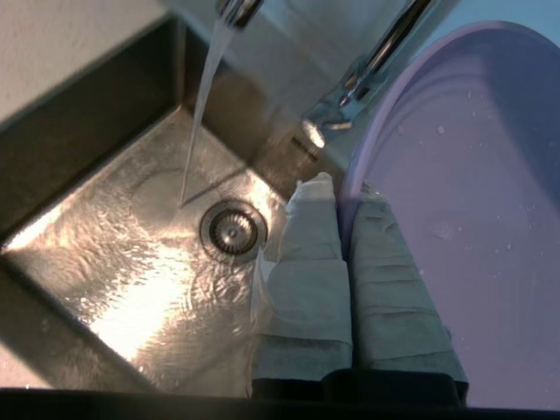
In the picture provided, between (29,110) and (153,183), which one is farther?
(153,183)

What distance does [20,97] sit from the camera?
0.44 m

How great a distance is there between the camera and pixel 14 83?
44.6cm

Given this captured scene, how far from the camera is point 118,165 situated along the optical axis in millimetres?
663

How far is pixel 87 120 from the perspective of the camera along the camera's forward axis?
1.753 ft

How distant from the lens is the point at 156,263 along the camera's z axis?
2.099ft

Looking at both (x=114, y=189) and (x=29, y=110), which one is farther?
(x=114, y=189)

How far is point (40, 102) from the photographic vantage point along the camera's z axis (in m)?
0.45

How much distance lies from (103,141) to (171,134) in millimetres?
129

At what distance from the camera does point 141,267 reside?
2.076 feet

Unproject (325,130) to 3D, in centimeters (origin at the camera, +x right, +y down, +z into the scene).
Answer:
(5.7, -10.0, 47.0)

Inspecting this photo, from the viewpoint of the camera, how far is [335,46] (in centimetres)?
53.3

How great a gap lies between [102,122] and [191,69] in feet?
0.52

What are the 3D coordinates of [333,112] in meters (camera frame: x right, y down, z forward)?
(0.067, -0.122, 0.465)

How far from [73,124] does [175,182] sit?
20.0 centimetres

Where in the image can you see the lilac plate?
(511, 233)

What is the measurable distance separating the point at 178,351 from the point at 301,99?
43.9 centimetres
